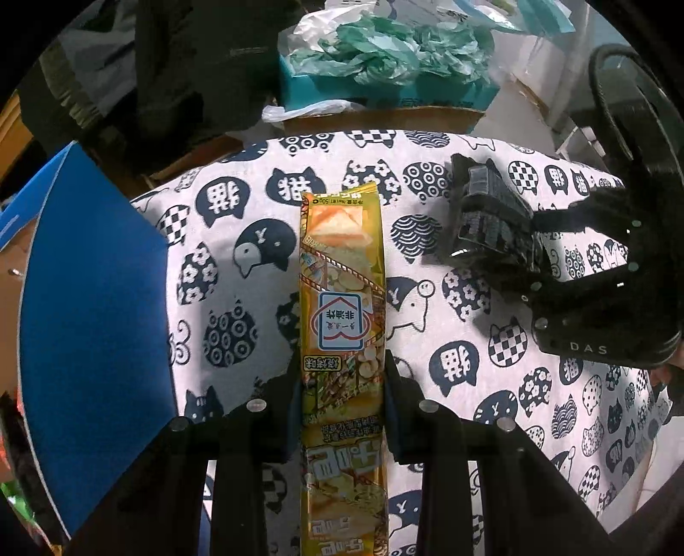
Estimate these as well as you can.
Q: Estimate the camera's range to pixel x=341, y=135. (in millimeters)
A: 170
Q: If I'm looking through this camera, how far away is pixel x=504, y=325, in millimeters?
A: 160
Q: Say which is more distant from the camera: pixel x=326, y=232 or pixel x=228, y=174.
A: pixel x=228, y=174
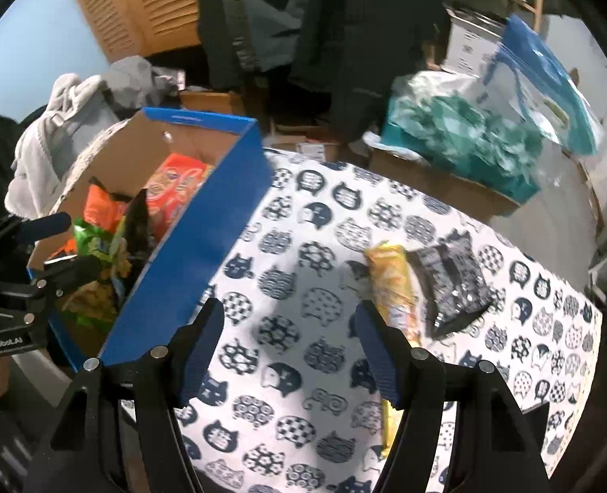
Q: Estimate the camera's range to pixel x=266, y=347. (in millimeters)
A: 231
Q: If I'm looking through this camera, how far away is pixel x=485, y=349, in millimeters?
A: 222
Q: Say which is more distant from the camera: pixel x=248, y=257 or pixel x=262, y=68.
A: pixel x=262, y=68
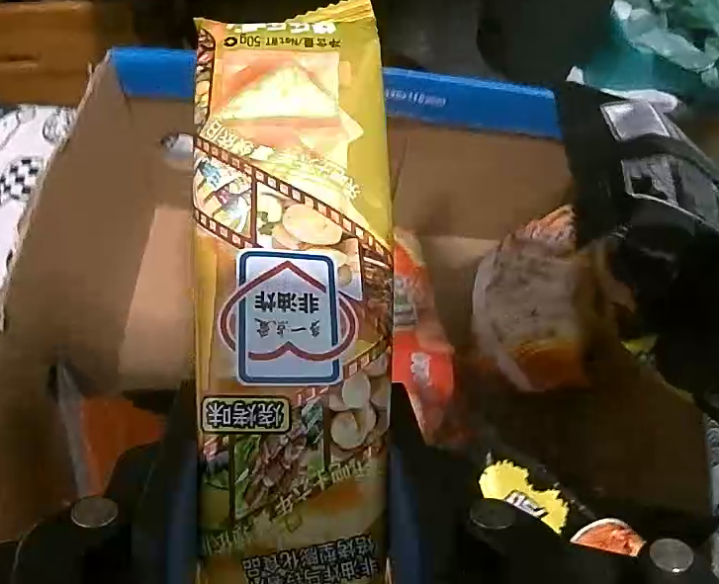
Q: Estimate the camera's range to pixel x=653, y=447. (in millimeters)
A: 199
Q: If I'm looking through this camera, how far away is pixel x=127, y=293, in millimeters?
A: 283
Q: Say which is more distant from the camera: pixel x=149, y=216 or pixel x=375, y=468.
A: pixel x=149, y=216
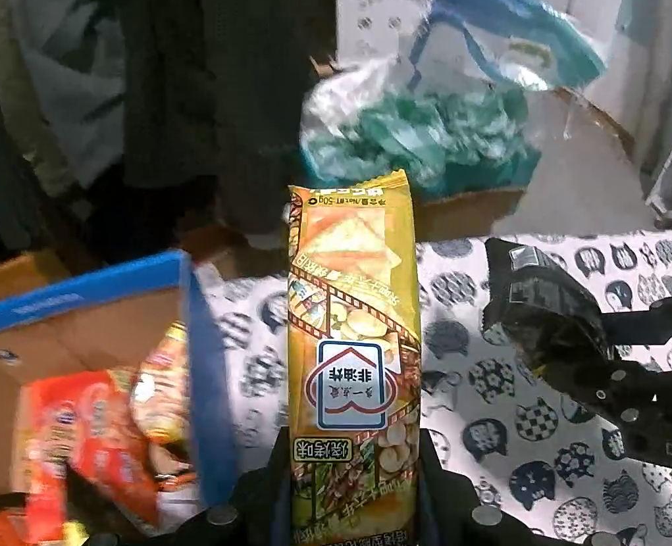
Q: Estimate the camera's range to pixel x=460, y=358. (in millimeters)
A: 304
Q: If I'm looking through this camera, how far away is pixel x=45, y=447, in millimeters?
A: 201
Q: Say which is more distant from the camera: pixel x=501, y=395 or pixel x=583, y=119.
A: pixel x=583, y=119
